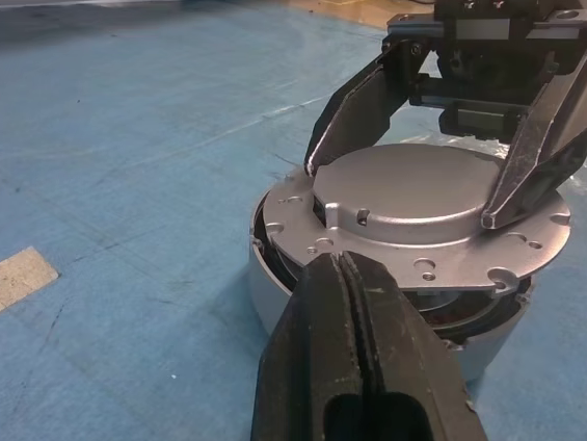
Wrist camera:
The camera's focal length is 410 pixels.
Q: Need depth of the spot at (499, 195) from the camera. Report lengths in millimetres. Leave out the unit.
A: 103
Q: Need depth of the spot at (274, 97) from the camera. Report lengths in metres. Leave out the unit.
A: 0.34
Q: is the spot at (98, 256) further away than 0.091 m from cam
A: yes
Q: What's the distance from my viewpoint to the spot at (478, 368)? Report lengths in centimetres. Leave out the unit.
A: 12
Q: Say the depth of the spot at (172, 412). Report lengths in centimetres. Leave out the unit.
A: 12
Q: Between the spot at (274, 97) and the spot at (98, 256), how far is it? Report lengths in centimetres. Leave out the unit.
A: 22
